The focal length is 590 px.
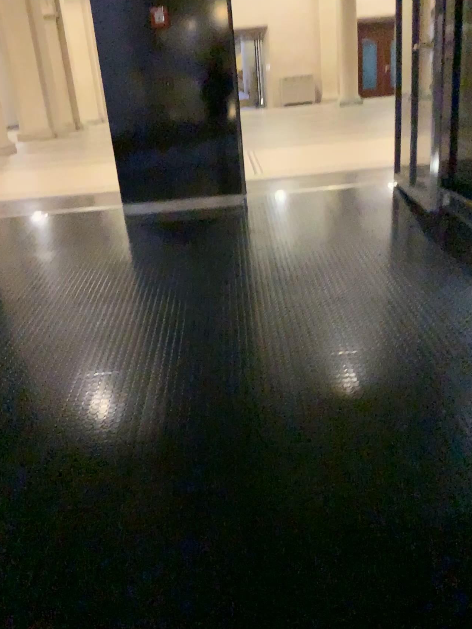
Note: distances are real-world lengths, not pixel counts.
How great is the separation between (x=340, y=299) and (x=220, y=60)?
8.27ft

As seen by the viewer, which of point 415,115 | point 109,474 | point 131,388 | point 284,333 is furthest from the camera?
point 415,115

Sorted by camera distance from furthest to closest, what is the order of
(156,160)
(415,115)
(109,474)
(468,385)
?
(156,160) > (415,115) > (468,385) > (109,474)

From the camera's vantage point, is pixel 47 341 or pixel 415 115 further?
pixel 415 115

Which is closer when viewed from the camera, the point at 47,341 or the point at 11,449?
the point at 11,449

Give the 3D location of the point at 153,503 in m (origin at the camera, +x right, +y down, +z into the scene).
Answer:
(-0.25, 0.57, 1.81)

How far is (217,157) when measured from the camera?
192 inches

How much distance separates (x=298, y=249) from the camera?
390 centimetres

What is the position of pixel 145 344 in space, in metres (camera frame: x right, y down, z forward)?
(-0.42, 0.14, 2.77)

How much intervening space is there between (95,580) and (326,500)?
2.22ft

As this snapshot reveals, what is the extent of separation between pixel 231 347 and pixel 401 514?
121 cm

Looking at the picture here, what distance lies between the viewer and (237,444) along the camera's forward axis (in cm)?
204

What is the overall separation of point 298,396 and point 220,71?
3.28m

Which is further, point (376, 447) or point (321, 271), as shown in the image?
point (321, 271)

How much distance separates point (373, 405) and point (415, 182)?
91.9 inches

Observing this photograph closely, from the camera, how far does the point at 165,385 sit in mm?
2426

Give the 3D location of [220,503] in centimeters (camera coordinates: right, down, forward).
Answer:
(-5, 57, 179)

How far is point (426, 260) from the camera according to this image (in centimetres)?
351

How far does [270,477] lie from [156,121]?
3680 millimetres

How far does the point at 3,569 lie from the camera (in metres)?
1.61

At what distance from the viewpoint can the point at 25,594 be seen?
152cm

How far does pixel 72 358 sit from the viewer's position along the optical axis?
2690 millimetres

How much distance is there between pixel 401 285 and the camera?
10.3ft
